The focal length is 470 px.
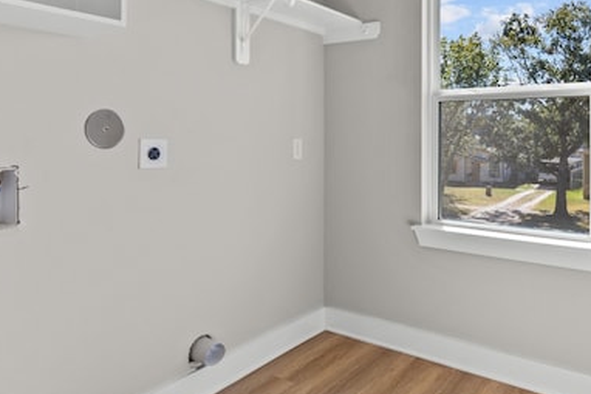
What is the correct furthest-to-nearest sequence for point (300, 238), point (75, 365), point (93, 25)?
point (300, 238) → point (75, 365) → point (93, 25)

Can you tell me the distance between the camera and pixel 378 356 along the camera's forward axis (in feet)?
8.27

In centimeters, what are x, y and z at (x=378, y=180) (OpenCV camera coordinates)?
(47, -10, 258)

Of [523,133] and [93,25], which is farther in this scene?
[523,133]

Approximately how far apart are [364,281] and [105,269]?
4.57ft

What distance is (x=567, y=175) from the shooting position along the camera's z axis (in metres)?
2.01

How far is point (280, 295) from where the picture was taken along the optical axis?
260 centimetres

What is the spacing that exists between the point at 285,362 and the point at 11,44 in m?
1.85

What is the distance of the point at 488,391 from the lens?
2.15m

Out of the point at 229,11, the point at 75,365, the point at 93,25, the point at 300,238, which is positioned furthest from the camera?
the point at 300,238

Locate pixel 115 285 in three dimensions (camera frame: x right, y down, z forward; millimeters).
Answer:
(-670, 325, 1894)

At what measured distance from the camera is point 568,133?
198 cm

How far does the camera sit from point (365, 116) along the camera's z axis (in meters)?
2.59

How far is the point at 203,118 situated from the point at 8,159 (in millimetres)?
761

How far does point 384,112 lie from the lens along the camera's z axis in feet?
8.23

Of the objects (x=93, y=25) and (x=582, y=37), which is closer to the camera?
(x=93, y=25)

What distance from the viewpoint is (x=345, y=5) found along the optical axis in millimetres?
2591

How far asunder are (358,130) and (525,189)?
0.96 meters

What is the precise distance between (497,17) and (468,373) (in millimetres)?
1770

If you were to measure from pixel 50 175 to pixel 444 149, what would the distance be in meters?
1.78

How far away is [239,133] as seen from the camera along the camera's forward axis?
2275 millimetres

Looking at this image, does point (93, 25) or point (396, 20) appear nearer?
point (93, 25)

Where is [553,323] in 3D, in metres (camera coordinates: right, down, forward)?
(1.18, 0.58, 2.06)
